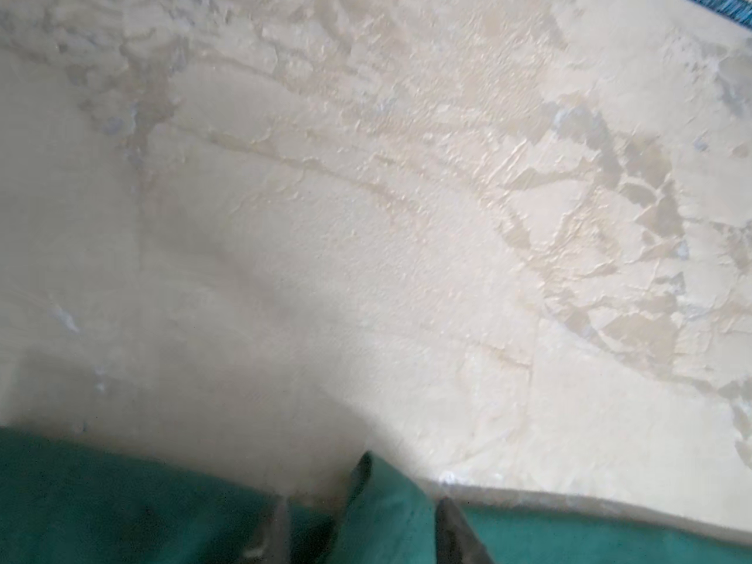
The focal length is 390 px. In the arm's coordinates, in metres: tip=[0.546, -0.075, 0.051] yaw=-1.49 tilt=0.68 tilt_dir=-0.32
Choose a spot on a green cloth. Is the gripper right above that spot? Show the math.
Green cloth: at (62, 543)
Spot straight below the gripper: (329, 482)
Gap right in the picture: about -0.068 m
Gap up in the picture: about -0.006 m
Picture right, in the arm's axes = (cos(yaw), sin(yaw)) = (cos(-1.49), sin(-1.49)) = (0.081, -0.997)
Picture up, in the arm's axes = (-sin(yaw), cos(yaw)) = (0.997, 0.081)
Move = gap right * picture right + gap up * picture up = -0.068 * (0.081, -0.997) + (-0.006) * (0.997, 0.081) = (-0.011, 0.067) m
Goal = tip + move = (0.546, -0.075) + (-0.011, 0.067) = (0.535, -0.008) m
Distance to move = sqrt((-0.011)^2 + 0.067^2) = 0.068 m
Lined up (within 0.02 m)? 0.068 >= 0.02, so no
